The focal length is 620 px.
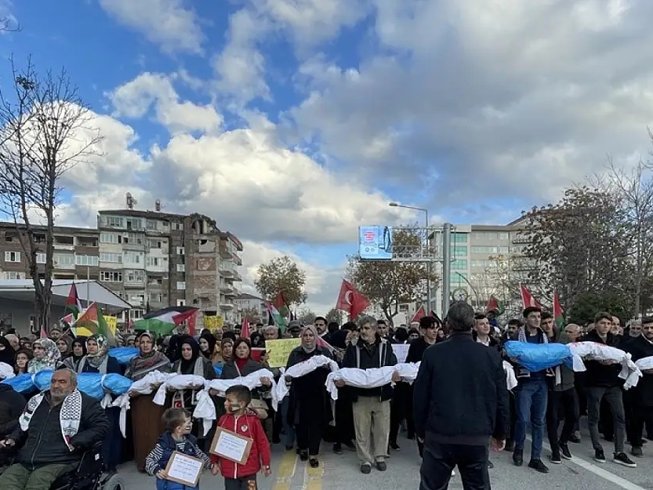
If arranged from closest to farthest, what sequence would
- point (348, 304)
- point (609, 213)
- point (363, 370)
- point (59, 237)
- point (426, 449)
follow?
point (426, 449), point (363, 370), point (348, 304), point (609, 213), point (59, 237)

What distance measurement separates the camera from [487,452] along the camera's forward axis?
16.6 ft

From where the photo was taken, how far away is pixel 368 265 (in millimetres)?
51903

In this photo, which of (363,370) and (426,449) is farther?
(363,370)

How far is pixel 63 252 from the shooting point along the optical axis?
76.1 metres

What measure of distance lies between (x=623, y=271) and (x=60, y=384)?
27670 millimetres

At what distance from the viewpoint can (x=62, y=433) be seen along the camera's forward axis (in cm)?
551

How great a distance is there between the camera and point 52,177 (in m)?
17.4

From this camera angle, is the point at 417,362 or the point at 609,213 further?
the point at 609,213

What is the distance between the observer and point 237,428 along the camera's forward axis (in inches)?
219

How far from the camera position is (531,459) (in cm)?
776

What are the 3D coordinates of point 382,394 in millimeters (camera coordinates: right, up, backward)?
(699, -1892, -7843)

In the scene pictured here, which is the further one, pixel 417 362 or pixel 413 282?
pixel 413 282

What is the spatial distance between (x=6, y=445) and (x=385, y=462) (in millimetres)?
4514

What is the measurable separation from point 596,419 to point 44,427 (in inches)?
259

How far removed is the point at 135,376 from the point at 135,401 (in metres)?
0.31

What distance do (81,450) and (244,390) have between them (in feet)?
5.07

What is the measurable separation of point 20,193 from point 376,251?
98.5 ft

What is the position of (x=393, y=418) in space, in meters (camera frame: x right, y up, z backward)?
(0.96, -2.51, -9.01)

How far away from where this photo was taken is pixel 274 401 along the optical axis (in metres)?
7.90

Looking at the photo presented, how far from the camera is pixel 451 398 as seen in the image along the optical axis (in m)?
4.88

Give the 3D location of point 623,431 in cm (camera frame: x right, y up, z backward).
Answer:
(376, -236, -799)

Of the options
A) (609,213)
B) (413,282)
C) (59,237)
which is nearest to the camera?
(609,213)
